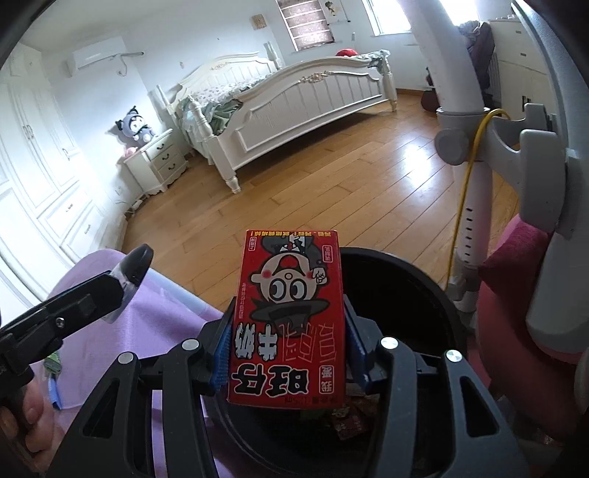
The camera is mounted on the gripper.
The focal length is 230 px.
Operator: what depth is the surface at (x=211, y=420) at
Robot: 16.2 cm.
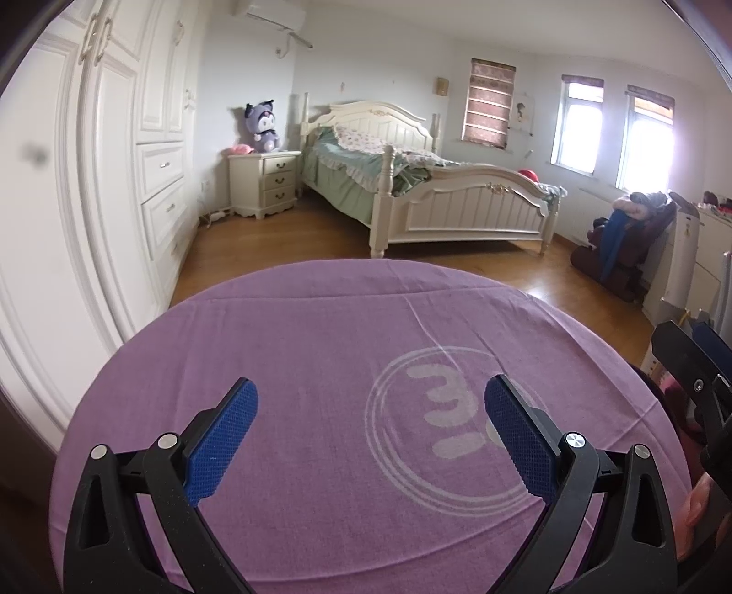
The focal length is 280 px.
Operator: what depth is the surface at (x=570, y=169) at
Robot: 252.8 cm.
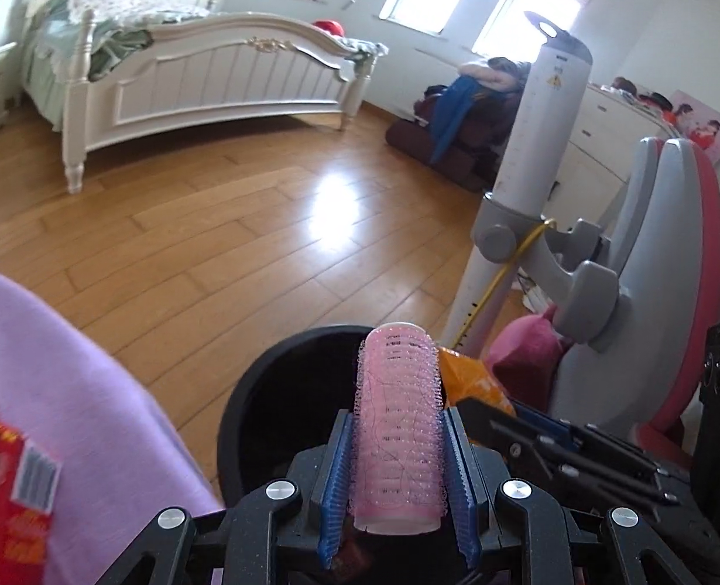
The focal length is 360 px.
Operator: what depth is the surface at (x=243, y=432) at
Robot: 24.3 cm.
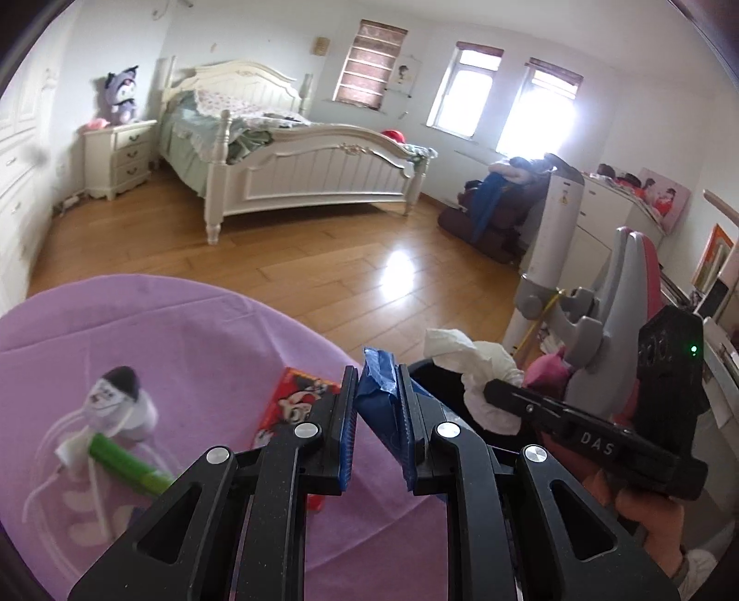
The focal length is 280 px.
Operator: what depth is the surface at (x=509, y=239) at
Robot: 242.0 cm.
